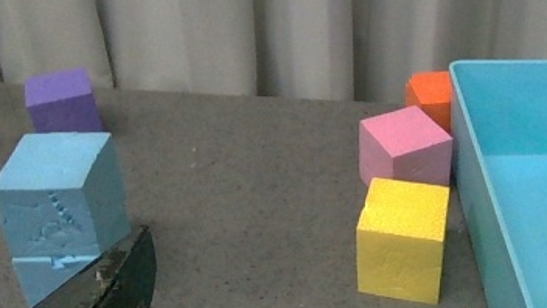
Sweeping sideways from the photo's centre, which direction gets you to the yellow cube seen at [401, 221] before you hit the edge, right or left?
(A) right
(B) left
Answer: (A) right
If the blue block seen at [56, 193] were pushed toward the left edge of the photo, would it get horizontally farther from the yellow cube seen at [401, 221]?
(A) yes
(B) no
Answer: (A) yes
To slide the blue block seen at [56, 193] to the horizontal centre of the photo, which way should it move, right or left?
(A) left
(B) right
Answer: (B) right
